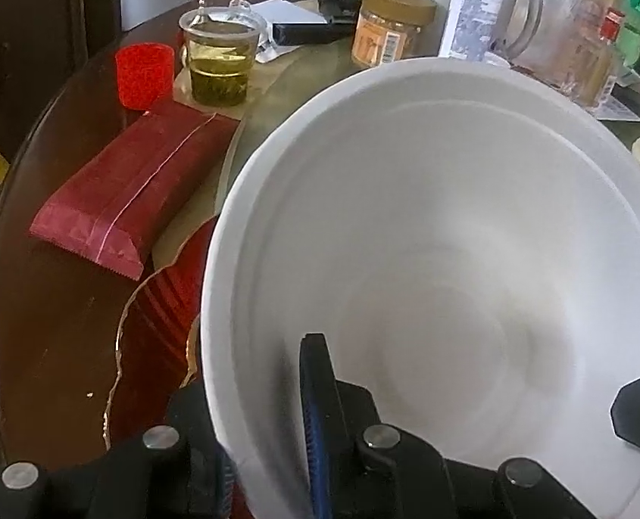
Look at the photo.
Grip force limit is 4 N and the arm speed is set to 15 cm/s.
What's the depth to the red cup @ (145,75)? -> 363 mm.
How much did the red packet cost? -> I can't tell the price of the red packet from the photo.
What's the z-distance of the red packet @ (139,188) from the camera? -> 283 mm.
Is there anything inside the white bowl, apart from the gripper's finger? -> No, the white bowl looks empty.
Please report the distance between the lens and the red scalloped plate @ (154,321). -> 159 mm.
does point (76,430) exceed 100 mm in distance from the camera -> Yes.
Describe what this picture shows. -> A black gripper holds the rim of a white bowl above a cluttered dark table with a red packet, a red scalloped dish, a cup of yellowish-green liquid and some jars and bottles.
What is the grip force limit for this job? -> The grip force limit is 4 N.
